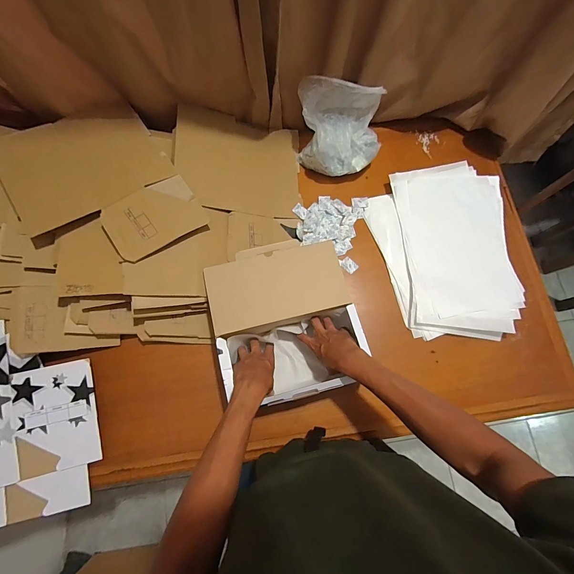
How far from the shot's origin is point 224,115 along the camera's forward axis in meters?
0.77

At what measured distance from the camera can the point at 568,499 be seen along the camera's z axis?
0.26 m

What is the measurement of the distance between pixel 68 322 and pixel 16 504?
0.35 meters

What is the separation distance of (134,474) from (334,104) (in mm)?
916

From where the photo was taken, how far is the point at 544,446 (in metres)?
1.37

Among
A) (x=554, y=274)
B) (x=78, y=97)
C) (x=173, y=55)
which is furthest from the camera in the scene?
(x=554, y=274)

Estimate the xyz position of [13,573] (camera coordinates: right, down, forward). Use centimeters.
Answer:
(-93.0, 97.2, 102.9)

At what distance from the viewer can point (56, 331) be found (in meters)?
0.63

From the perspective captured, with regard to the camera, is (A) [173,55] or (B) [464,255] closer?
(A) [173,55]

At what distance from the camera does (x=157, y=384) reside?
0.65m

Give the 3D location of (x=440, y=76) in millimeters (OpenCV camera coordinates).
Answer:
(352, -483, 695)

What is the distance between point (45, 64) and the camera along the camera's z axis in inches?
23.36

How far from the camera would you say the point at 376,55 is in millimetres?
638

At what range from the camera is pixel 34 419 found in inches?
23.86

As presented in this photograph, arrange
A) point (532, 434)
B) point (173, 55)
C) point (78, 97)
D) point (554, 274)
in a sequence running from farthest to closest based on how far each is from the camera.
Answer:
point (554, 274)
point (532, 434)
point (78, 97)
point (173, 55)

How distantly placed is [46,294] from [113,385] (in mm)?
233

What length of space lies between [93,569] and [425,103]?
183.5cm

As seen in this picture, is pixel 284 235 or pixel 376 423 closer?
pixel 376 423

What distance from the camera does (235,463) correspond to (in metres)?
0.42

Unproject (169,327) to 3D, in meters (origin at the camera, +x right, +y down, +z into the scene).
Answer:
(-0.256, 0.089, 0.663)

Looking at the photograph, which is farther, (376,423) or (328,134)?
(328,134)

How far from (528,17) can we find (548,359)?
0.69 meters

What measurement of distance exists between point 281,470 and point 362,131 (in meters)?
0.74
